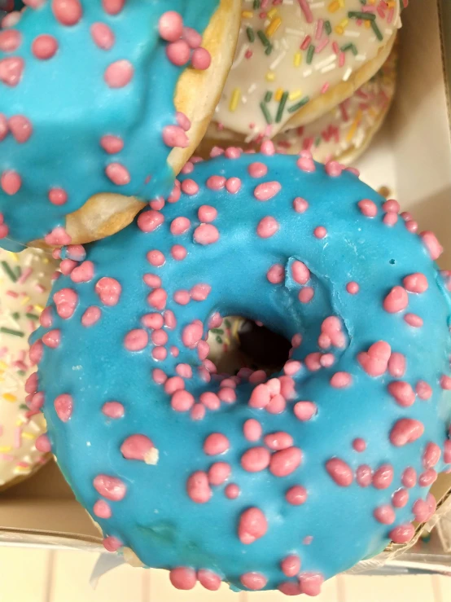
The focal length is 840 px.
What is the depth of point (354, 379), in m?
0.158
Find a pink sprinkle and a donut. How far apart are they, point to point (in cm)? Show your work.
Pink sprinkle: pixel (251, 525), depth ~ 15.1 cm
Donut: pixel (332, 125), depth ~ 23.1 cm
Offset across the image ~ 9.1 cm
Depth offset = 23.1 - 15.1 = 8.0 cm
Distance = sqrt(offset across the image**2 + depth offset**2) = sqrt(9.1**2 + 8.0**2) = 12.1 cm
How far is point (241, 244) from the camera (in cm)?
17.0
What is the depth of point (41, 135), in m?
0.145
